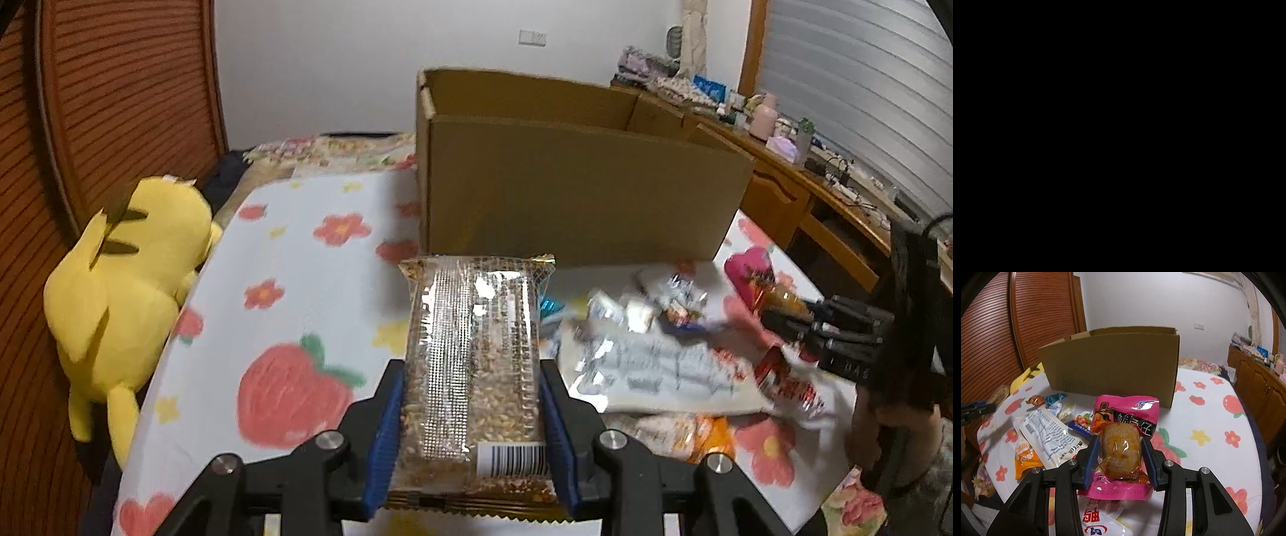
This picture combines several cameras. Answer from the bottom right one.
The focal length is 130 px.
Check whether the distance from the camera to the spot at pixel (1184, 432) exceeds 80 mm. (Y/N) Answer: Y
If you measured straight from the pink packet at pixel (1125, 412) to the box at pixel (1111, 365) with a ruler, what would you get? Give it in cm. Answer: The distance of the pink packet at pixel (1125, 412) from the box at pixel (1111, 365) is about 10.3 cm.
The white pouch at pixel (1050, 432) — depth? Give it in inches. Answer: The white pouch at pixel (1050, 432) has a depth from the camera of 5.8 in.
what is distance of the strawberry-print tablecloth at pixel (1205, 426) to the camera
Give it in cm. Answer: In camera coordinates, the strawberry-print tablecloth at pixel (1205, 426) has a depth of 16.2 cm.
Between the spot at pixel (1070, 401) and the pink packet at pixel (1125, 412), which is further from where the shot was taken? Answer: Between the pink packet at pixel (1125, 412) and the spot at pixel (1070, 401), the more distant from the lens is the spot at pixel (1070, 401).
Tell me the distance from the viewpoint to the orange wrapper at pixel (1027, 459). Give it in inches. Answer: The orange wrapper at pixel (1027, 459) has a depth from the camera of 5.0 in.
